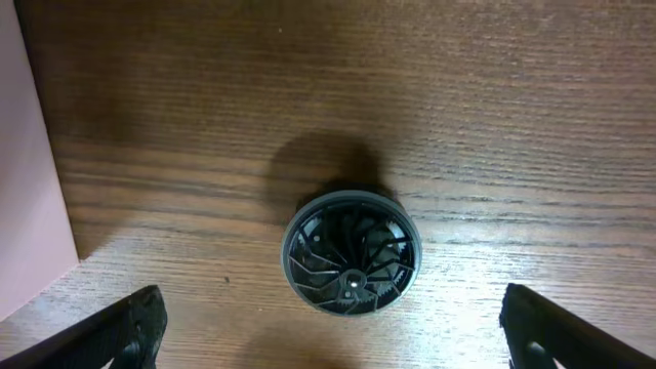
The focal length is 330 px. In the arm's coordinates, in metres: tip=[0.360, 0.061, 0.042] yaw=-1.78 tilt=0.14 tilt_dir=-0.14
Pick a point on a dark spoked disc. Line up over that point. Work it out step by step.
Dark spoked disc: at (352, 254)
Going straight down, the gripper lands at: (325, 258)
Offset right in the image ≈ 0.010 m
Offset up in the image ≈ 0.001 m
Image right, in the arm's axes = (cos(yaw), sin(yaw)) = (cos(-1.78), sin(-1.78)) = (-0.208, -0.978)
Image up, in the arm's axes = (-sin(yaw), cos(yaw)) = (0.978, -0.208)
Move = offset right × image right + offset up × image up = 0.010 × (-0.208, -0.978) + 0.001 × (0.978, -0.208) = (-0.001, -0.010) m
Target = tip + move = (0.360, 0.061) + (-0.001, -0.010) = (0.359, 0.051) m
Length of the move = √((-0.001)² + (-0.010)²) = 0.010 m
Lined up already (within 0.02 m)? 0.010 < 0.02, so yes
